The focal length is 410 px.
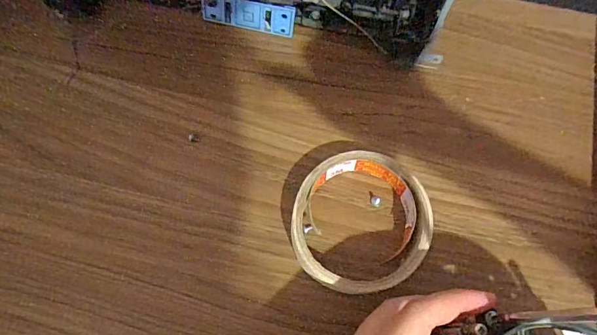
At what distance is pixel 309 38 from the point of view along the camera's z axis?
0.328 meters

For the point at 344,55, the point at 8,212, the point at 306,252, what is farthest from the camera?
the point at 344,55

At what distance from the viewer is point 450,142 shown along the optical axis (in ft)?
0.986

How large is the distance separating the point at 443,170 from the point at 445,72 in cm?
8.2

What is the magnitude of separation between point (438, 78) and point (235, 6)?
16.7cm

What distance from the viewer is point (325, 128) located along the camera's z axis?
0.302 m

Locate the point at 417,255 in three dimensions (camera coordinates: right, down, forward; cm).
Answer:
(7.2, 5.3, 24.8)

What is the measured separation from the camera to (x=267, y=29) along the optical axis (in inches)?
12.86

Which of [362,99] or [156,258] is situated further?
[362,99]

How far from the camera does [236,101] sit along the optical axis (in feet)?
1.004

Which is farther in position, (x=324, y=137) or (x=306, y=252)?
(x=324, y=137)

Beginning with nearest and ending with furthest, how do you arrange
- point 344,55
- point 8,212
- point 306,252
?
point 306,252 → point 8,212 → point 344,55

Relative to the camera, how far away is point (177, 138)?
294 mm

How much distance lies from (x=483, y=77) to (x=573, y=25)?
0.102 metres

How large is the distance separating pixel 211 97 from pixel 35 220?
0.472 ft

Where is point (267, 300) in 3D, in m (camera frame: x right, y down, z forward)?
(-0.019, 0.082, 0.253)

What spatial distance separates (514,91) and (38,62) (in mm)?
367

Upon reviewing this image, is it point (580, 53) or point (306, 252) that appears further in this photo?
point (580, 53)

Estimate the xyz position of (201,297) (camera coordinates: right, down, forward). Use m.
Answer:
(-0.060, 0.081, 0.256)

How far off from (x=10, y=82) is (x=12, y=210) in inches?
3.95

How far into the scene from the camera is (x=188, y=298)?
25.6cm

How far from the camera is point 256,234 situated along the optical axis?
0.890ft

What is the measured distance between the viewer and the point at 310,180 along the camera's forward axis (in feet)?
0.861
